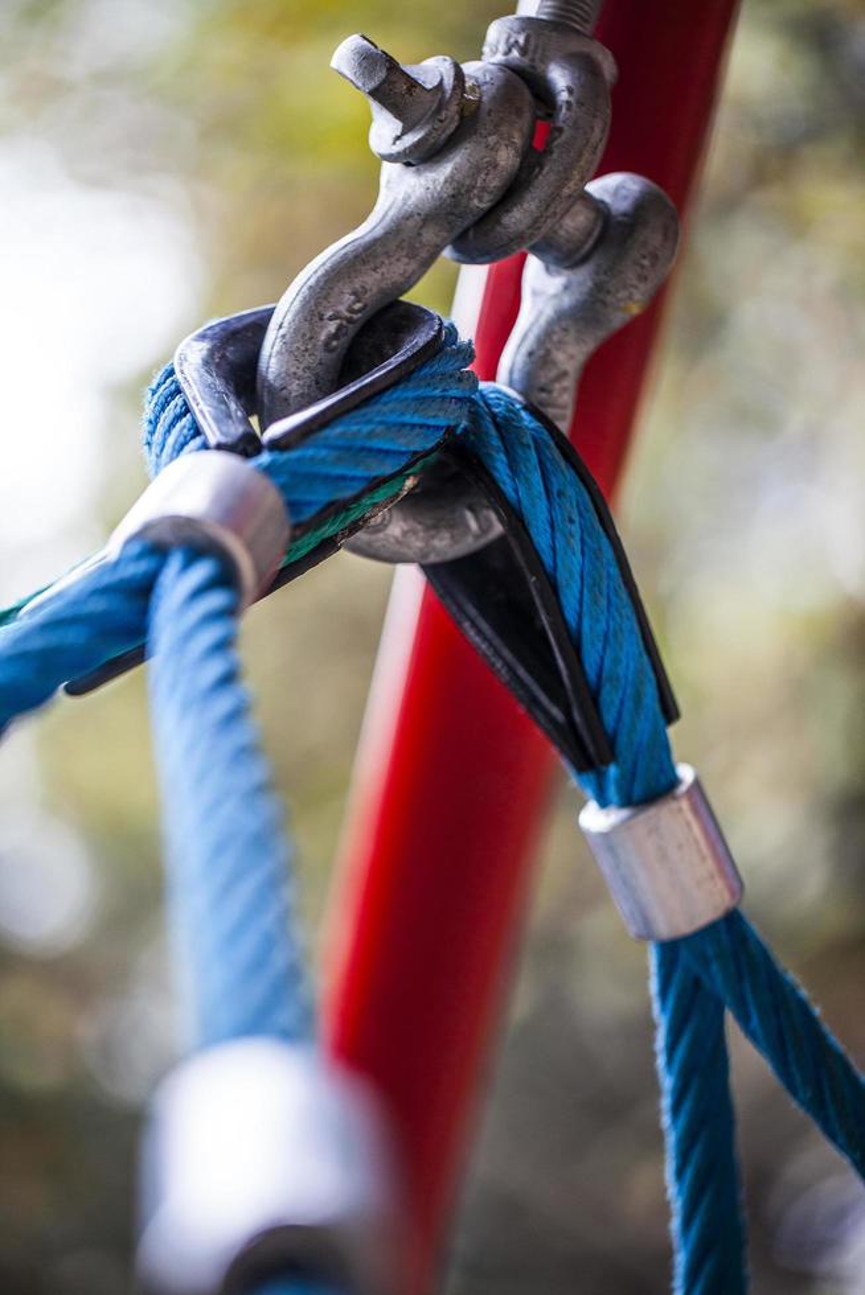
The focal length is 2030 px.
**Question:** In this image, is the shackle bolt at pixel 404,99 over 21 cm away from the camera?
**Answer:** Yes

**Question:** How do the silver metal sleeve at pixel 213,517 and point 667,13 compare, which is closer to the camera? Reply in plain English.
**Answer:** It's the silver metal sleeve at pixel 213,517.

**Question:** distance from camera to the galvanized metal fitting at pixel 393,243? Reply in plain English.
**Answer:** That's 38.6 cm.

**Question:** The braided blue rope at pixel 632,781 or point 236,554, farther from camera? Reply in plain English.
**Answer:** The braided blue rope at pixel 632,781.

